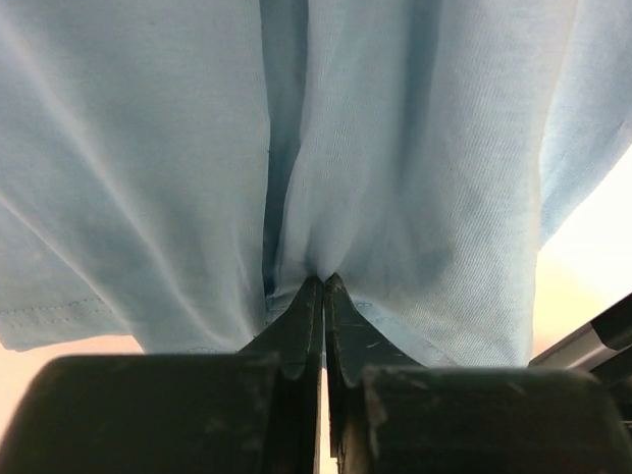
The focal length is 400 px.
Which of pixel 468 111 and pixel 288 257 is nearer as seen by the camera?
pixel 468 111

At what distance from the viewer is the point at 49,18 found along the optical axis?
9.8 cm

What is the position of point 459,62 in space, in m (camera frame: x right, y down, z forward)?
(0.035, -0.042, 0.096)

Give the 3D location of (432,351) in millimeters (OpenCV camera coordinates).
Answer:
(49, 48, 165)

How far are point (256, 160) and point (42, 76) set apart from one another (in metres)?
0.061

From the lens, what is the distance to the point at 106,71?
0.352ft

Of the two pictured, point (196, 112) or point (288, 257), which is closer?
point (196, 112)

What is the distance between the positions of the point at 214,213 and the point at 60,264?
7.4 cm

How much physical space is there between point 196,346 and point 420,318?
0.332 ft

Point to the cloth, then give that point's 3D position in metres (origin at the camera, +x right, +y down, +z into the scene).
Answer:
[419,144], at (0.030, -0.026, 0.113)

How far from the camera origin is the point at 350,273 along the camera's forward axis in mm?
146

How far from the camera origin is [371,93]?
0.106 metres

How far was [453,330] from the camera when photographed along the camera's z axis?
0.153m

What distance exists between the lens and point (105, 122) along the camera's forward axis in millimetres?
116

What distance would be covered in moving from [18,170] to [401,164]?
121mm

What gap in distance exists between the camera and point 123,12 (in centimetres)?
9.7

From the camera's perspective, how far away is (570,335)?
6.78 inches

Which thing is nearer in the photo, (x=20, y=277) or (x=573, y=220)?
(x=573, y=220)
